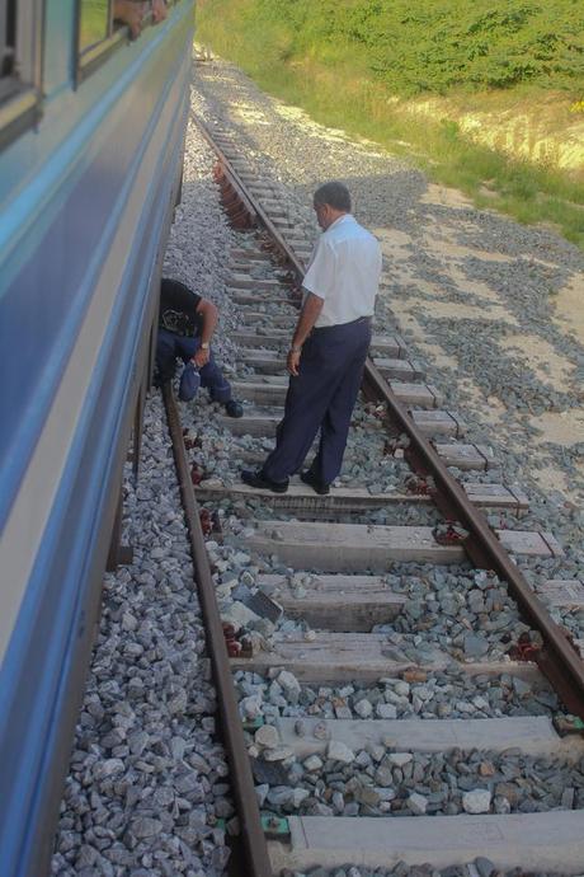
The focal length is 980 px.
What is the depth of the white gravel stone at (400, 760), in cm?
338.3
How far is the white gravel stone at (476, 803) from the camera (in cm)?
325.2
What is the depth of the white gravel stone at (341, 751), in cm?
335.5
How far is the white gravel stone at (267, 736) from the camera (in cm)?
334.0
